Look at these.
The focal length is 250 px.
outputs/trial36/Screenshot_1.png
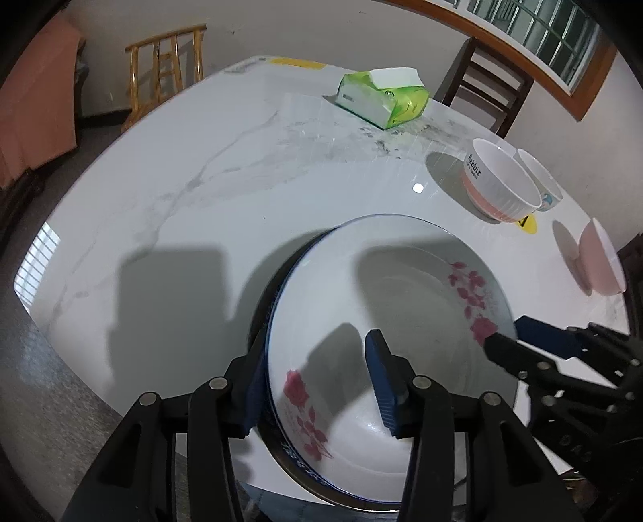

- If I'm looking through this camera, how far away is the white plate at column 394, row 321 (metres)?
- about 0.160 m
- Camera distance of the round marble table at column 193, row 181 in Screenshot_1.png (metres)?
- about 0.208 m
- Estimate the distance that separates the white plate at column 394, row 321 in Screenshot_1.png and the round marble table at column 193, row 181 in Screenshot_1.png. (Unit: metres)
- about 0.219 m
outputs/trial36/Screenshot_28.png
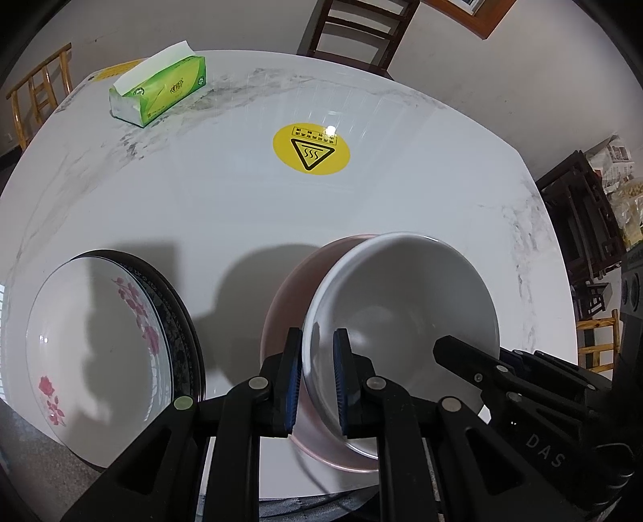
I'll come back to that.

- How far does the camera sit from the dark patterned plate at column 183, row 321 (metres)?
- about 0.160 m
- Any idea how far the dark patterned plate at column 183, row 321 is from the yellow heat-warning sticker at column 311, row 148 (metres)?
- about 0.242 m
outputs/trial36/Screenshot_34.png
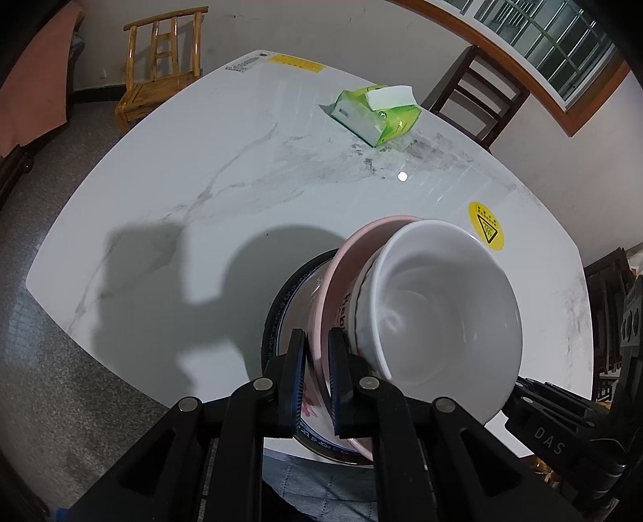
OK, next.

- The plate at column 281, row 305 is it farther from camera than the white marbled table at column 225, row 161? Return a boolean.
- false
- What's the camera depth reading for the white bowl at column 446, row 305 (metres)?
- about 0.161 m
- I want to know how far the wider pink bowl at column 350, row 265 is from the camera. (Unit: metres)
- about 0.134 m
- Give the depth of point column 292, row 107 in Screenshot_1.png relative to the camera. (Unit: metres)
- about 0.299 m
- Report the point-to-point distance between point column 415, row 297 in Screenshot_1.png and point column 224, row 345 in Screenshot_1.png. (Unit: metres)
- about 0.136 m
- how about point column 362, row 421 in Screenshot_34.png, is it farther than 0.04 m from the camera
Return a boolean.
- true
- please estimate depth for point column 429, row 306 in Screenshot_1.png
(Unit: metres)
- about 0.166 m
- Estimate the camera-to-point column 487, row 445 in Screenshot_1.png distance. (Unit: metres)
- about 0.045 m
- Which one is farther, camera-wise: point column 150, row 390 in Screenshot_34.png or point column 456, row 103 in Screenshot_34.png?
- point column 456, row 103 in Screenshot_34.png
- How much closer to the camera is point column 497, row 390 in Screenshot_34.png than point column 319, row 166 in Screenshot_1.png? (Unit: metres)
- 0.130 m
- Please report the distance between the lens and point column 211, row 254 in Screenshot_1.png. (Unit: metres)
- about 0.176 m
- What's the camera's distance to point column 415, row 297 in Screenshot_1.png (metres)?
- about 0.167 m
